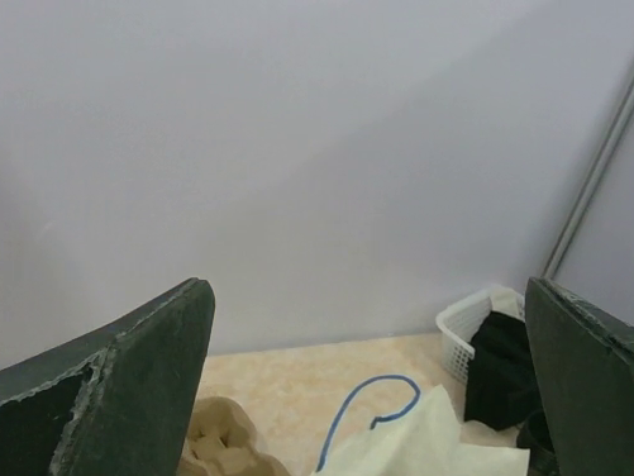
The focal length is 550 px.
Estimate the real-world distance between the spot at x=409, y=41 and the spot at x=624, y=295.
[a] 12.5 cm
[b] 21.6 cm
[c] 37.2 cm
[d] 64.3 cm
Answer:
[d]
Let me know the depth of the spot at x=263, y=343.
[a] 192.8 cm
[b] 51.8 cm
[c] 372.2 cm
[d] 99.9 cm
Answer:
[d]
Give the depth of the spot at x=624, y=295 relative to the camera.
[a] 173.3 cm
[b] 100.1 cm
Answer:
[b]
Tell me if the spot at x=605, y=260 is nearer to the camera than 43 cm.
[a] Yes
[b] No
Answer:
[b]
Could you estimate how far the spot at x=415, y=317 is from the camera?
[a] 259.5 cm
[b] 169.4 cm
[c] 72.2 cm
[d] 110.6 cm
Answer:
[d]
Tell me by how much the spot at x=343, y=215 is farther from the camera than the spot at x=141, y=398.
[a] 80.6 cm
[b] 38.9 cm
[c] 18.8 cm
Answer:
[a]
